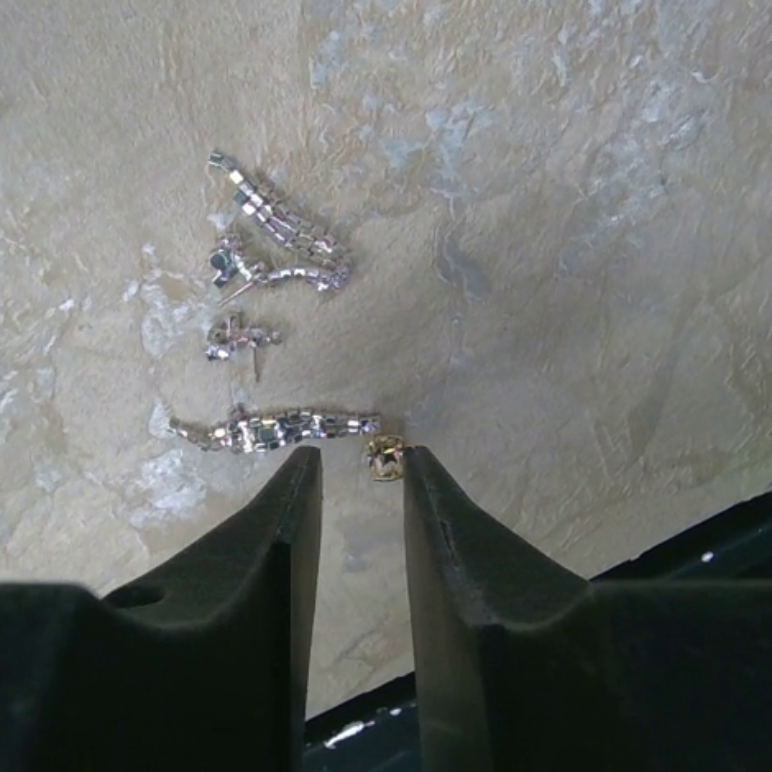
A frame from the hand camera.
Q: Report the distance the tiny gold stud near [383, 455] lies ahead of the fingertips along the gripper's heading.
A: 1.5 cm
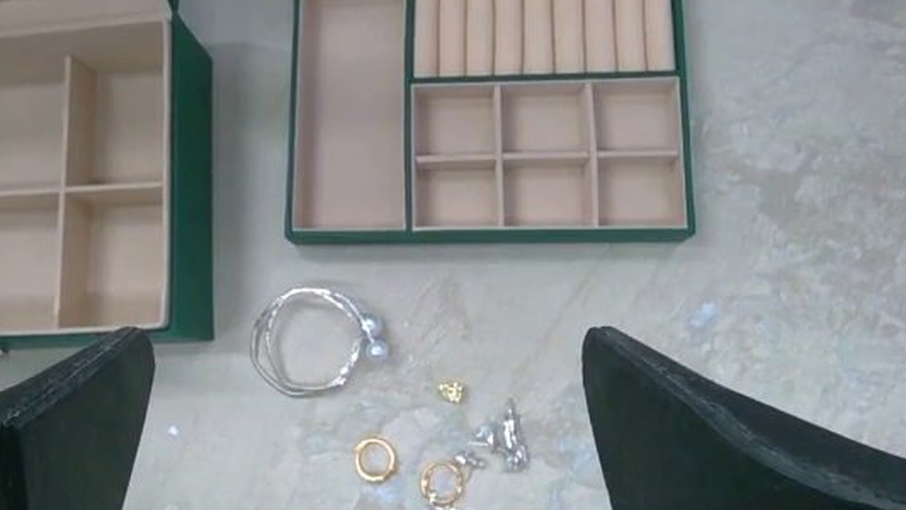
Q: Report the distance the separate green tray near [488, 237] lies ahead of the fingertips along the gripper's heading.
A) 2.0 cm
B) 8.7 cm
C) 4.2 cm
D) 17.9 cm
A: D
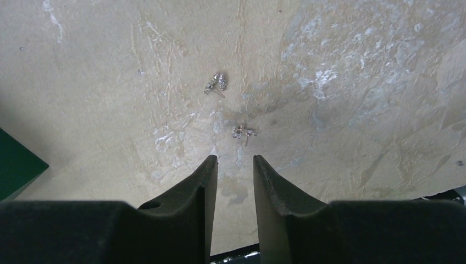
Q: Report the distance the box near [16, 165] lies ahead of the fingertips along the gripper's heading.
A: 1.3 cm
